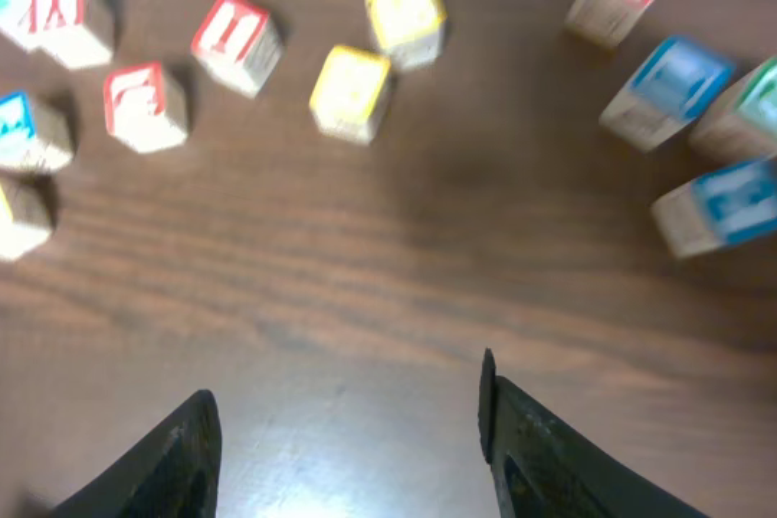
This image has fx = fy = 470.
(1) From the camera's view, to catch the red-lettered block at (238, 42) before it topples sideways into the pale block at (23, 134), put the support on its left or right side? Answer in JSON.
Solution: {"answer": "left"}
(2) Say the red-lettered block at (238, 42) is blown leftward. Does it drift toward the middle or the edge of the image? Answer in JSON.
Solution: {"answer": "the edge"}
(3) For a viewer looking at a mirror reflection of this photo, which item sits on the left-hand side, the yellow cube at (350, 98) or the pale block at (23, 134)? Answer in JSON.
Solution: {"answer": "the yellow cube"}
